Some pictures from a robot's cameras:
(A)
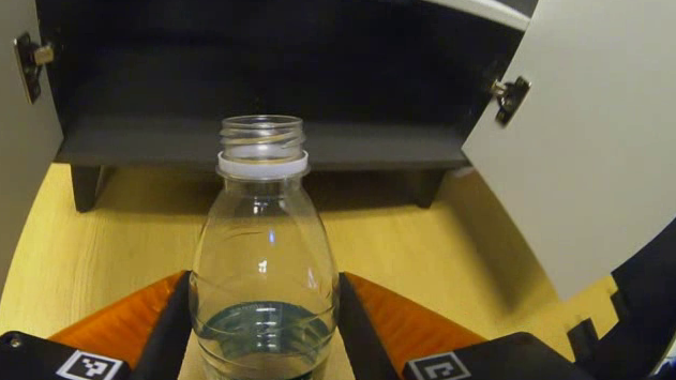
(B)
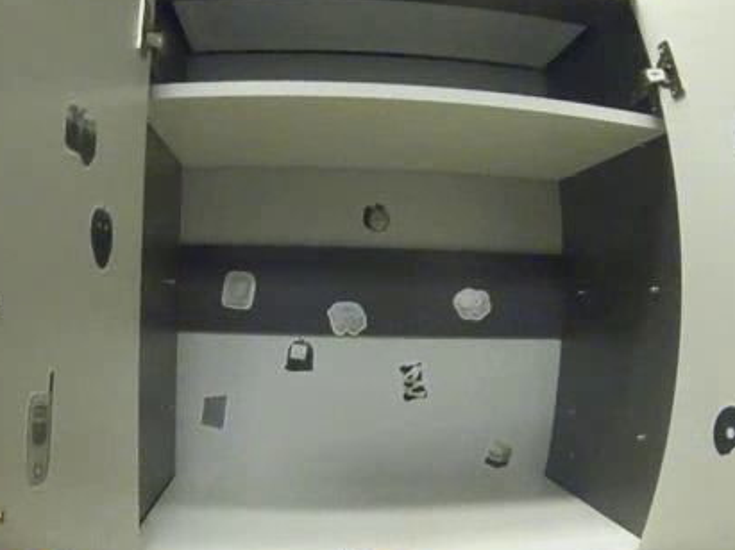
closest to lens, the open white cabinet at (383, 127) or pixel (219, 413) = open white cabinet at (383, 127)
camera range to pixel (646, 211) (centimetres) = 52.1
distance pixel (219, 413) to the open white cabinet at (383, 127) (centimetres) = 41.8
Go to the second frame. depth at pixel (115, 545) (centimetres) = 31.7
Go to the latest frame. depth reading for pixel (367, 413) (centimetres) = 67.4
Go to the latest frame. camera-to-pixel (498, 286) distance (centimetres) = 70.4
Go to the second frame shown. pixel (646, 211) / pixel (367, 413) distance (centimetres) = 41.1
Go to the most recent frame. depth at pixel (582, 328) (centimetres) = 64.9
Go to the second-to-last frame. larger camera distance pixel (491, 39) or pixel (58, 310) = pixel (491, 39)
